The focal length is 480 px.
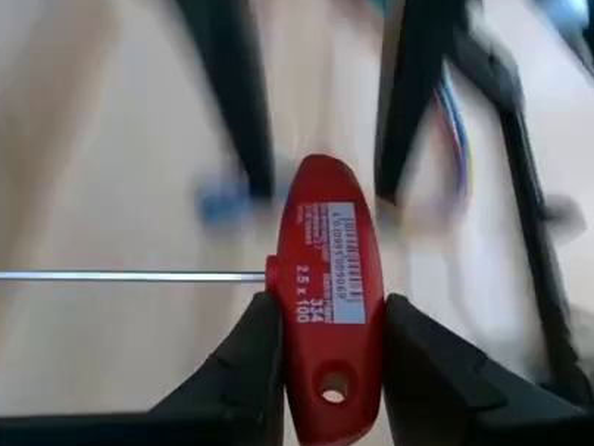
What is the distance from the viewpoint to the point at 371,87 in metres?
0.36

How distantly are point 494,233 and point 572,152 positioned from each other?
1.323 feet

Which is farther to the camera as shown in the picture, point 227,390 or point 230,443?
point 227,390

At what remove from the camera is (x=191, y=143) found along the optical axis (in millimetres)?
230

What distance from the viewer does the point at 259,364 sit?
71 millimetres

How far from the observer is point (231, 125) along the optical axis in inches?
4.68

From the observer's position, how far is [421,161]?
37.6 centimetres

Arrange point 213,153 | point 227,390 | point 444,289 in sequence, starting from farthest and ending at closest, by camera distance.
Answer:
point 444,289 → point 213,153 → point 227,390

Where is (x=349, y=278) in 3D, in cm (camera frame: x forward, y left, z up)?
(9.8, -1.1, -1.2)

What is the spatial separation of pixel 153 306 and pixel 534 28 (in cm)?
90.5

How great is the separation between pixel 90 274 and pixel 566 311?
0.41 meters

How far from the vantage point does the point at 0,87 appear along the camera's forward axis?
0.18 m

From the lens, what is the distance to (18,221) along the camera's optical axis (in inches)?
6.51

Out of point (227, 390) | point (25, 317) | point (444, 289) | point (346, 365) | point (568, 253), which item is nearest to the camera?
point (227, 390)

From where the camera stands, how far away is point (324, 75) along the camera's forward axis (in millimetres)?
327

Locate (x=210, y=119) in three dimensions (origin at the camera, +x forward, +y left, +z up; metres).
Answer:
(0.243, 0.044, 0.052)

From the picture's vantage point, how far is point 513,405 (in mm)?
60

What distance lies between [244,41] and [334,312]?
0.213ft

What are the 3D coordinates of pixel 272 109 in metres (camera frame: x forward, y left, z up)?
(0.279, 0.014, 0.065)

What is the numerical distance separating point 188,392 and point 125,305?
0.421 feet

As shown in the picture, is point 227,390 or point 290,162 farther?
point 290,162

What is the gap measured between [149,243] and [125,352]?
4.5 cm
